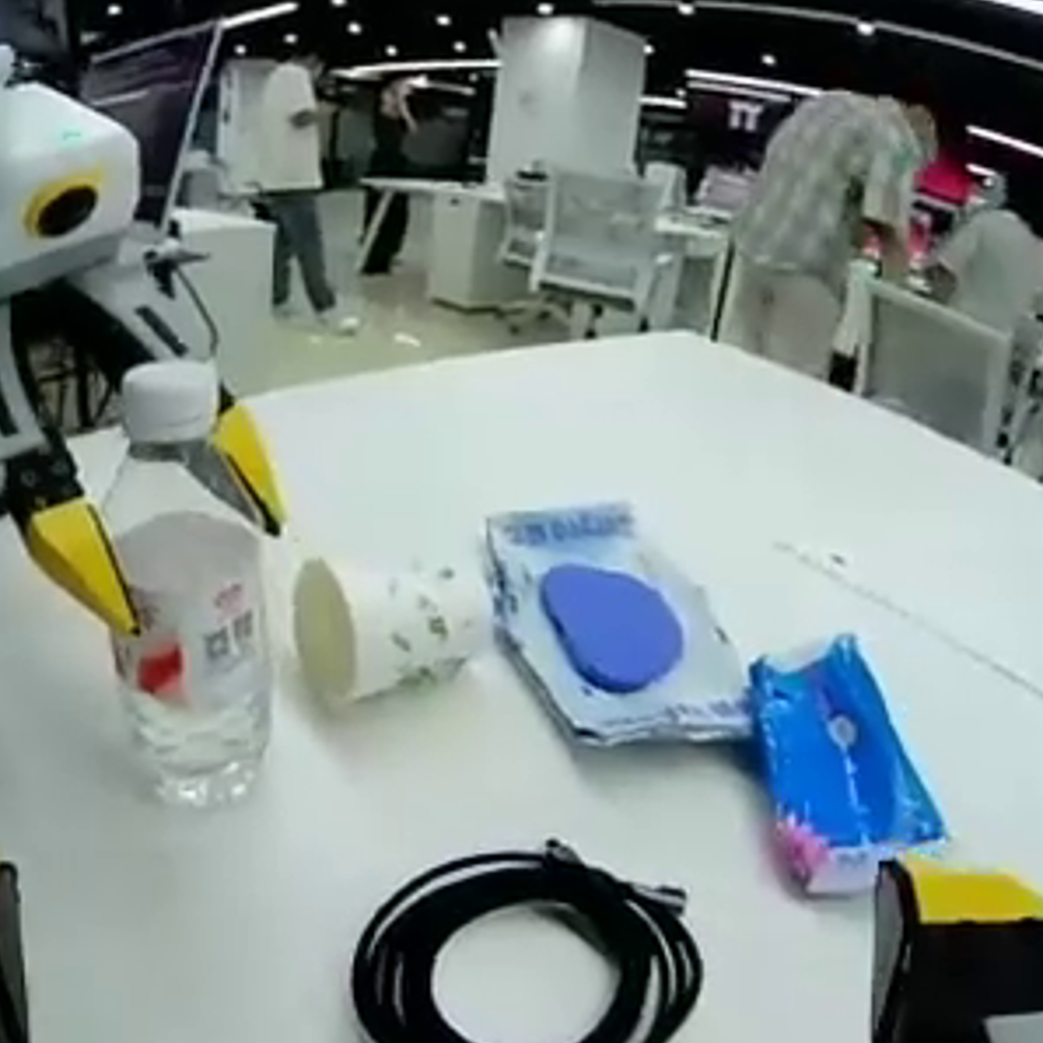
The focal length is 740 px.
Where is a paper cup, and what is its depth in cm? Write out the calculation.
Pixel: (372, 628)
Edges: (393, 572), (393, 687)
Size in the image = 687 - 572 = 115 px
True size ≈ 5.5 cm
Distance from the camera = focal length × true size / size in the image = 740 × 5.5 / 115 = 35.4 cm
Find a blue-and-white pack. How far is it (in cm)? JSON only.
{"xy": [698, 705], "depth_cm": 35.4}
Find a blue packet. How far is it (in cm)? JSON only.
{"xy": [855, 803], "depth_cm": 28.9}
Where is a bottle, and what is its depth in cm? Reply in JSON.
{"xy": [176, 512], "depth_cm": 22.6}
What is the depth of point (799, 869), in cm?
28.0
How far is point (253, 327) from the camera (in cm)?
226.7
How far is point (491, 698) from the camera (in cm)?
37.0
